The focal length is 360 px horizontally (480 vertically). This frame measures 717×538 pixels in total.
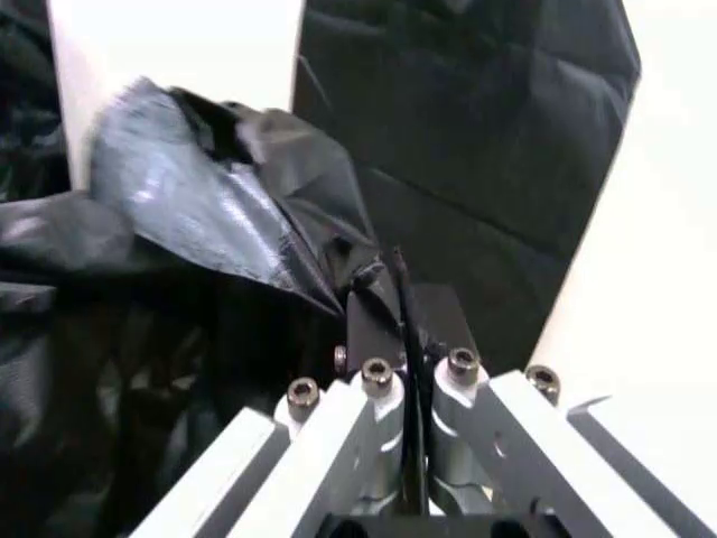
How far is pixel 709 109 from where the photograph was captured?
0.281m

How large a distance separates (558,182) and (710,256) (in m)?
0.131

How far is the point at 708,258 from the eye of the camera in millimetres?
305

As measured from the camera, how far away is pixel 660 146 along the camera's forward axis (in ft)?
0.981

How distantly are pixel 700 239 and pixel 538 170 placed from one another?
138mm

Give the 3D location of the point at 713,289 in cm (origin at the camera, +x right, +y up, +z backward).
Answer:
(30.9, -1.2, -30.9)

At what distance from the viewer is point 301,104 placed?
40.3 cm

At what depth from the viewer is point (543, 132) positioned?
1.040ft

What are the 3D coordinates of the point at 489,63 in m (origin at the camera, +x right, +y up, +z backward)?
(0.120, 0.138, -0.321)

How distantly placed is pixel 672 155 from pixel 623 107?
0.052m

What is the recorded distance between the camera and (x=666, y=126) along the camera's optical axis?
294 millimetres

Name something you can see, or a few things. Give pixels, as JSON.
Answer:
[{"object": "garbage bag", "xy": [213, 214]}]

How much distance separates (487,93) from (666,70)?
134 millimetres

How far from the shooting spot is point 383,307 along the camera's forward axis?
0.115m

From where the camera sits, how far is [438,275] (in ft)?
1.268
